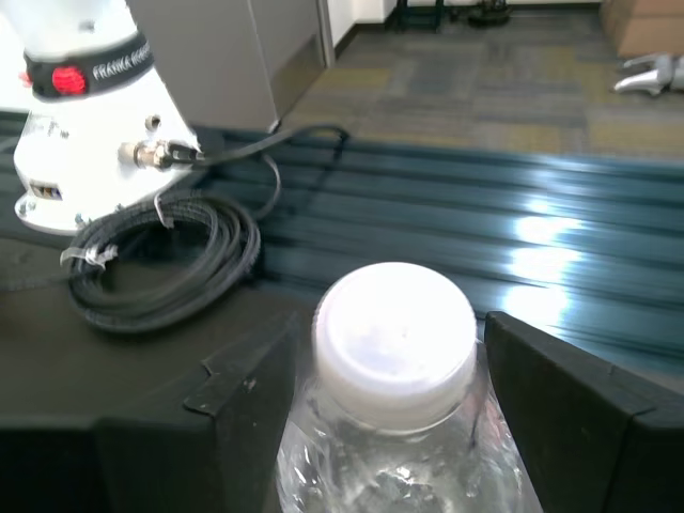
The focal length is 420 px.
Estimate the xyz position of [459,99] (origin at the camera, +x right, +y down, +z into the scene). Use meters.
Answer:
(0.603, -0.892, 2.351)

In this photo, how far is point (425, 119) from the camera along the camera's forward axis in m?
2.238

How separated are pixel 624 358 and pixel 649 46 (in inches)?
116.06

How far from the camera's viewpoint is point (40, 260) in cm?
40.0

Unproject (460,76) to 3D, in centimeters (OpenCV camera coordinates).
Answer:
(66.8, -112.4, 257.5)

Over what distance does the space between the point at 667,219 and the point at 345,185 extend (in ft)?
1.008

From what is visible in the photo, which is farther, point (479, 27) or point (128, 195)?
point (479, 27)

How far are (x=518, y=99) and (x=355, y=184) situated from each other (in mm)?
2188

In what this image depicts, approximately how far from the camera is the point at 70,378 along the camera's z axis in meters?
0.301

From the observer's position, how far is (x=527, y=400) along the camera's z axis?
8.3cm

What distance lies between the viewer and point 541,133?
202.1 centimetres

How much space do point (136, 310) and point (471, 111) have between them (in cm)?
224.5

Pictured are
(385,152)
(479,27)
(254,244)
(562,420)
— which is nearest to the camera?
(562,420)

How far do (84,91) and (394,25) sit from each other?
340.4cm

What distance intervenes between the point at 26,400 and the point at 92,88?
28.9 cm

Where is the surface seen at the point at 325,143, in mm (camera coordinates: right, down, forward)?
(-34, -142, 522)

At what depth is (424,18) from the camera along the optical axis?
319.0cm

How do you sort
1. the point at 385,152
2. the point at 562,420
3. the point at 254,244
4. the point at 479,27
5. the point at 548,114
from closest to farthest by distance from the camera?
the point at 562,420, the point at 254,244, the point at 385,152, the point at 548,114, the point at 479,27

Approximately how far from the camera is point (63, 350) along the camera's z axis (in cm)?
32.1

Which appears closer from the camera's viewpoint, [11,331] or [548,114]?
[11,331]

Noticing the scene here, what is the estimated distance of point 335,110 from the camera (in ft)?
7.942

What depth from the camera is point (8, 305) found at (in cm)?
36.3

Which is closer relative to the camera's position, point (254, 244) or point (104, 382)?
point (104, 382)
